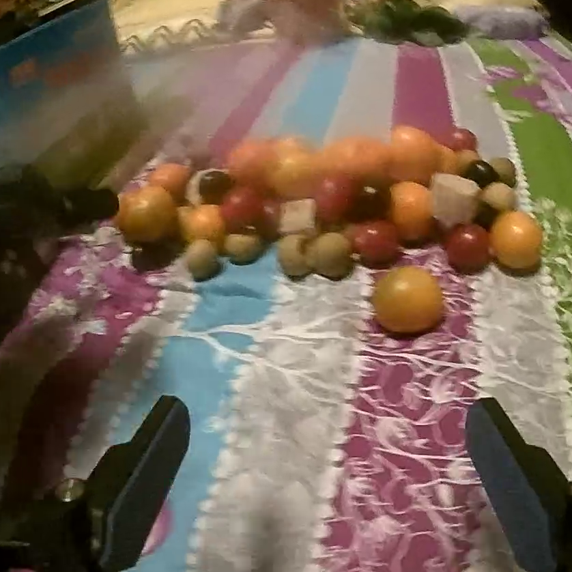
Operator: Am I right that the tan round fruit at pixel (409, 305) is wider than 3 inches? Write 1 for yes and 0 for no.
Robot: 0
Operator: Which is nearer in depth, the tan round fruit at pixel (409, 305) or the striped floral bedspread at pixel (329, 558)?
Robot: striped floral bedspread
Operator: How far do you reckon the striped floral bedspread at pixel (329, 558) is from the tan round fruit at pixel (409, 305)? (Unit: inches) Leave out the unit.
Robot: 5.0
